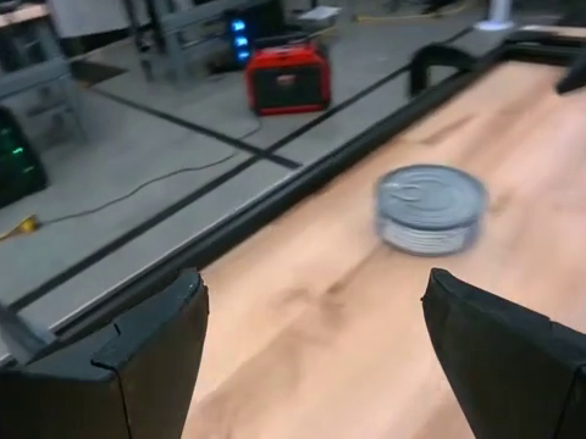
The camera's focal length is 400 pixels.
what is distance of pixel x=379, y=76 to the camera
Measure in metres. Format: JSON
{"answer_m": 3.005}
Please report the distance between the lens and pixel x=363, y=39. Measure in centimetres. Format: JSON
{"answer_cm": 375.7}
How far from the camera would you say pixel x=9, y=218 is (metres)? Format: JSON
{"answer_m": 2.139}
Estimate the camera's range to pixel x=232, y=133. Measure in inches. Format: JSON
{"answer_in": 101.2}
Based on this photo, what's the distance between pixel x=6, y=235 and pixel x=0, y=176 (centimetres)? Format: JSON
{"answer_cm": 46.3}
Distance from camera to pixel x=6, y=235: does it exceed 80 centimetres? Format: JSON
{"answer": true}
